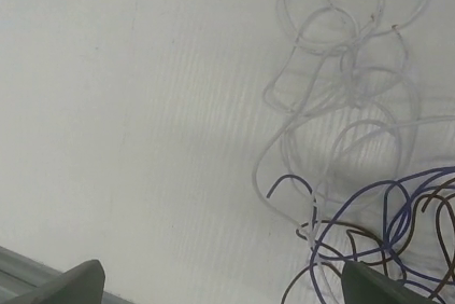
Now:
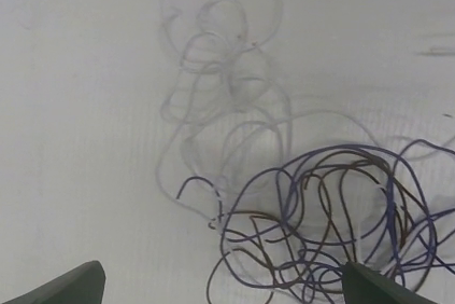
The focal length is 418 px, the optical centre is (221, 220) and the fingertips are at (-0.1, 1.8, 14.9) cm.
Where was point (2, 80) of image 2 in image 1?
[100, 37]
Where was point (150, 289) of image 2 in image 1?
[217, 287]
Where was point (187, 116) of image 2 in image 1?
[294, 104]
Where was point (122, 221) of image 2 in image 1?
[200, 209]
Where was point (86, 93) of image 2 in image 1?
[184, 62]
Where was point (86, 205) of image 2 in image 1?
[165, 185]
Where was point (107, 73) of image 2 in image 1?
[210, 43]
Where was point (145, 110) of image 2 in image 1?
[247, 90]
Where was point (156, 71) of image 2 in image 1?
[266, 47]
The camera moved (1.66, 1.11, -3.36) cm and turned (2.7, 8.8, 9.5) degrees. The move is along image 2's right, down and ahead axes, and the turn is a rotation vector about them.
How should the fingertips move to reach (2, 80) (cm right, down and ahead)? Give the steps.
Match in image 1: (100, 37)
Lens distortion: small
Without the rotation = (100, 37) rotated by (-2.7, -8.8, -9.5) degrees = (1, 78)
Disparity in y = 78 − 80 = -2 px, too small to triangulate
Estimated depth ≈ 31.6 cm
Right of the camera ≈ -16.7 cm
Down from the camera ≈ -10.7 cm
Offset = (right, down, depth) − fingertips = (-16.7, -10.7, 31.6) − (-0.1, 1.8, 14.9) = (-16.6, -12.5, 16.7) cm
Between the fingers? no
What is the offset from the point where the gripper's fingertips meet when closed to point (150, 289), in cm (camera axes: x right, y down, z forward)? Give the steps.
Match in image 1: (217, 287)
Lens distortion: small
Without the rotation = (217, 287) rotated by (-2.7, -8.8, -9.5) degrees = (165, 313)
Disparity in y = 313 − 289 = 24 px
Pixels from centre = 313 − 220 = 93 px
Depth = (focal length × move down − pixels from centre × move ahead) ÷ disparity = (418 × 1.11 − 93 × (-3.36)) ÷ 24 = (463.98 − (-312.48)) ÷ 24 = 776.46 ÷ 24 = 32.4 cm
Right of the camera = (x − centre x) × depth ÷ focal length = (150 − 221) × 32.4 ÷ 418 = -5.5 cm
Down from the camera = (y − centre y) × depth ÷ focal length = (289 − 220) × 32.4 ÷ 418 = 5.3 cm
Offset = (right, down, depth) − fingertips = (-5.5, 5.3, 32.4) − (-0.1, 1.8, 14.9) = (-5.4, 3.5, 17.5) cm
Between the fingers? no
